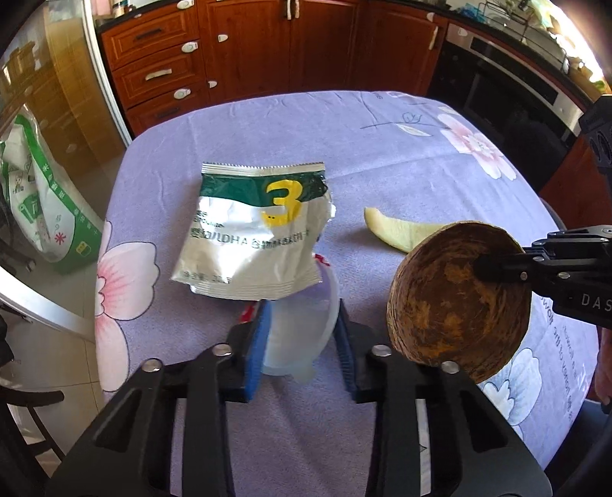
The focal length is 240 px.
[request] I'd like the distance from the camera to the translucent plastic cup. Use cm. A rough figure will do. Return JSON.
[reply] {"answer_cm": 12}
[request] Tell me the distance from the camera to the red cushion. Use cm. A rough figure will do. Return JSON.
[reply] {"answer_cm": null}
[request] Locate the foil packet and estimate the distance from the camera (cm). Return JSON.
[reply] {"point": [253, 233], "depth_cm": 15}
